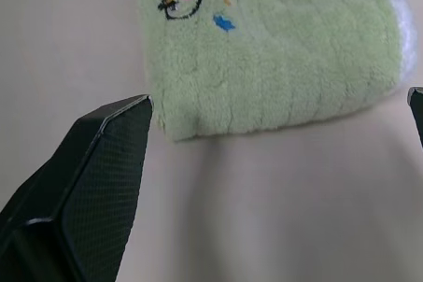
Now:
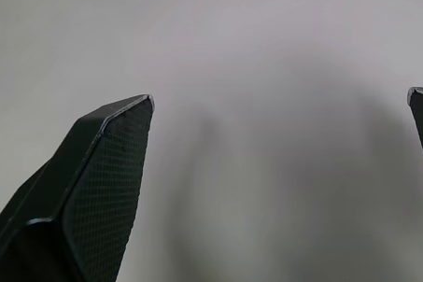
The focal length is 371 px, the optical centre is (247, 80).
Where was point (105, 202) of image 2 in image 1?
on the gripper
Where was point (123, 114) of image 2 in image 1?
on the gripper
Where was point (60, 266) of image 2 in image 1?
on the gripper
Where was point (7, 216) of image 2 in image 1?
on the gripper
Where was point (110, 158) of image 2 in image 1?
on the gripper
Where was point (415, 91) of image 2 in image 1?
on the gripper
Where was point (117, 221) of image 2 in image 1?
on the gripper
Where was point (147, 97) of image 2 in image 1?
on the gripper
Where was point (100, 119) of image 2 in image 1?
on the gripper
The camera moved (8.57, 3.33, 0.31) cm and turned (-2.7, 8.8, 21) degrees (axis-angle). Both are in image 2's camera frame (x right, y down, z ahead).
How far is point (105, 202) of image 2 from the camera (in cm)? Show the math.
Same point in image 1: it moves with the camera, so can't triangulate
Estimated depth ≈ 6.9 cm
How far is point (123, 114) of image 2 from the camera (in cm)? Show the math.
Same point in image 1: it moves with the camera, so can't triangulate
Estimated depth ≈ 8.0 cm
